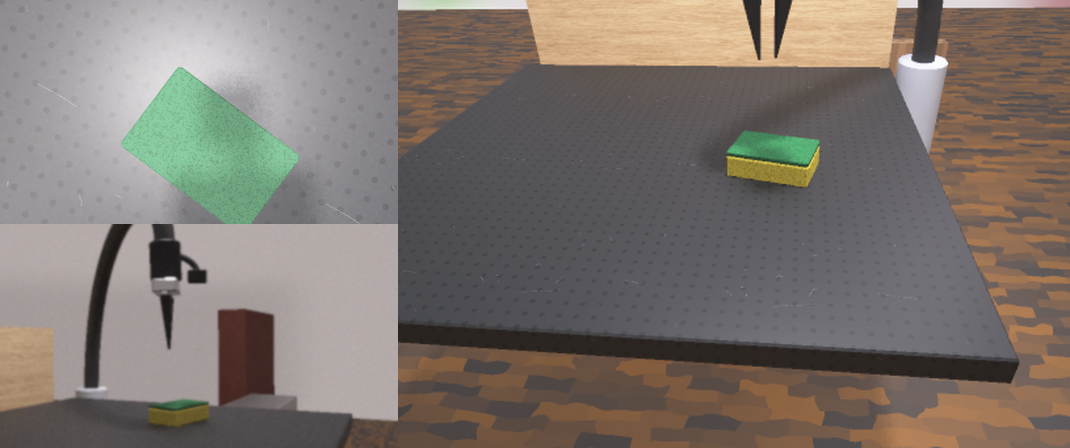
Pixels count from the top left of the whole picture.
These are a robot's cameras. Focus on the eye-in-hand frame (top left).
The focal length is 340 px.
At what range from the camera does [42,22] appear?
0.266m

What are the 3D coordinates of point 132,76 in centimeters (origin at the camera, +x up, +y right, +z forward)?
(2.8, -5.2, 26.7)

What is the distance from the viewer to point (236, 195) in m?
0.236

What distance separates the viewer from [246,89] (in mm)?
267

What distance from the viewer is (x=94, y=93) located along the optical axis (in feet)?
0.880

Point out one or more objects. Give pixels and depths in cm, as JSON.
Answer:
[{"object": "sponge", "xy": [210, 150], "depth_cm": 23.5}]

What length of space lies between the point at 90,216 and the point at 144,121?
0.317 feet

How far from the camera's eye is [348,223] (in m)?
0.271

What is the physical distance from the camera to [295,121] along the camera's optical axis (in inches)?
10.56

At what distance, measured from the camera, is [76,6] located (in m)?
0.265

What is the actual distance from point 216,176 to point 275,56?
4.15 inches

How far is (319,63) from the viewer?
0.874 ft

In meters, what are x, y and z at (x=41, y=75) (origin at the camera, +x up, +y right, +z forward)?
(0.029, -0.124, 0.268)
